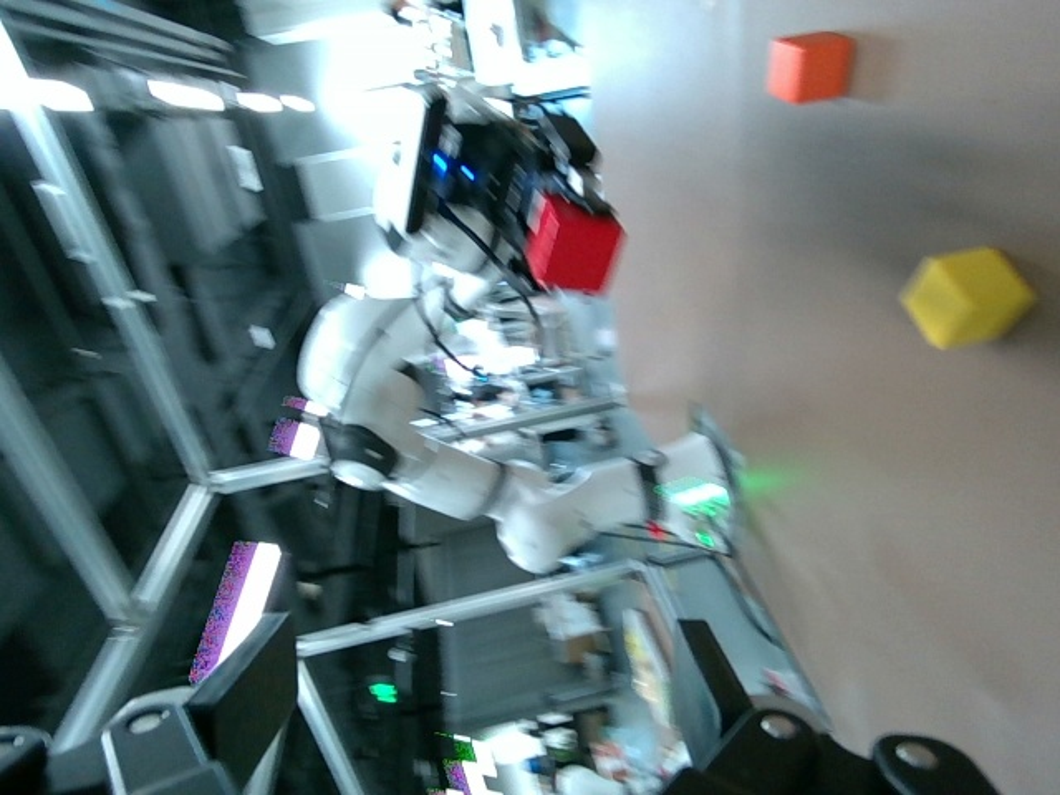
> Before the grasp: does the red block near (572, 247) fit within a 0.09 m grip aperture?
yes
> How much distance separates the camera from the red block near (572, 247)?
0.421 m
